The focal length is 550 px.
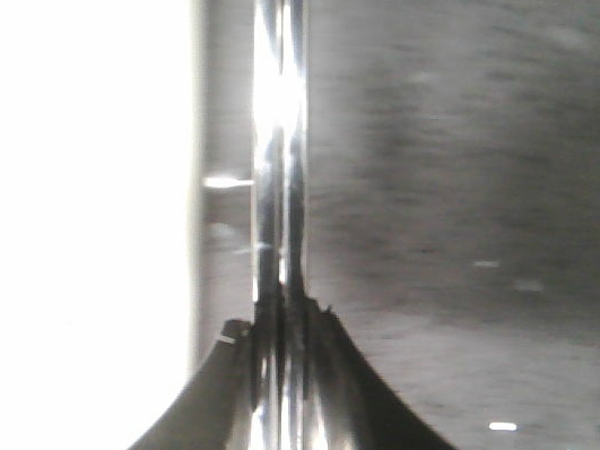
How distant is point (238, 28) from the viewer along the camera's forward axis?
154 millimetres

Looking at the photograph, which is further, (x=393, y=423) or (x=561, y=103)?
(x=561, y=103)

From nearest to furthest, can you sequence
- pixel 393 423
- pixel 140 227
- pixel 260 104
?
pixel 393 423 → pixel 260 104 → pixel 140 227

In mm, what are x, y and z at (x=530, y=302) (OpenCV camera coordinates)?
(68, 23, 170)

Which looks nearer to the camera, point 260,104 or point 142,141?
point 260,104

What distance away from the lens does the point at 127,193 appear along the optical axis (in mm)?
170

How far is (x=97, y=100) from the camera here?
0.163 meters

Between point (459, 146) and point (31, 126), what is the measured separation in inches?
5.04

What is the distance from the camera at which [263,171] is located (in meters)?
0.101

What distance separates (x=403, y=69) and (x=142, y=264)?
0.099m

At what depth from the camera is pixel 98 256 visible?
176 millimetres

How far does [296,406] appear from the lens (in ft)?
0.333

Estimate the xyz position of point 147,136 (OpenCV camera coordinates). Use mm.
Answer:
(-46, -27, 164)

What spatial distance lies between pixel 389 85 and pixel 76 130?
9.4 cm

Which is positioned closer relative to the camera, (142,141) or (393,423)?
(393,423)

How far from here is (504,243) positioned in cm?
16.6

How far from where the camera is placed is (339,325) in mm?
111

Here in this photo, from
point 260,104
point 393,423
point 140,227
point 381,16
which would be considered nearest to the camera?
point 393,423

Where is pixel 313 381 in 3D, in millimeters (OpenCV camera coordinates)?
(2, 28, 100)

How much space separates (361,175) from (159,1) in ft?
0.248

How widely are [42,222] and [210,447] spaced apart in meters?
0.130

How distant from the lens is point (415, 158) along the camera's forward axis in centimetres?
16.2

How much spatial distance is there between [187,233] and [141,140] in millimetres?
31
